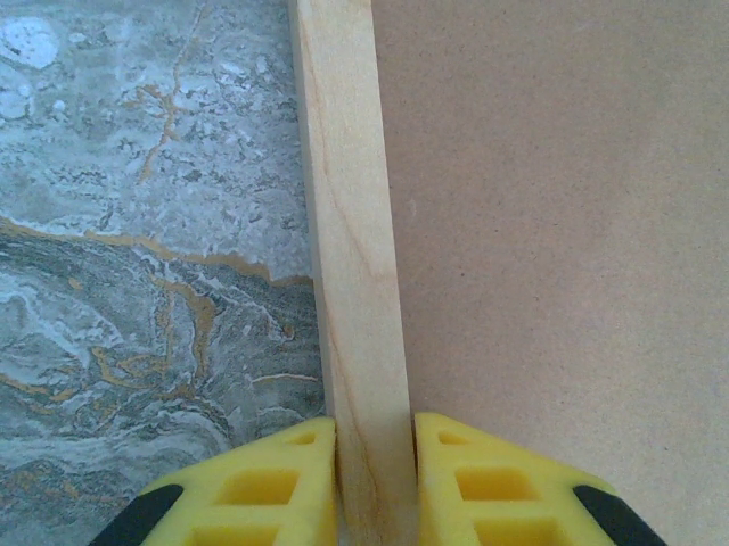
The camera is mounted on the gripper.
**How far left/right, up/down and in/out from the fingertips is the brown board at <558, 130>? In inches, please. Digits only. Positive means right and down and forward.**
1.8, -2.2, 1.9

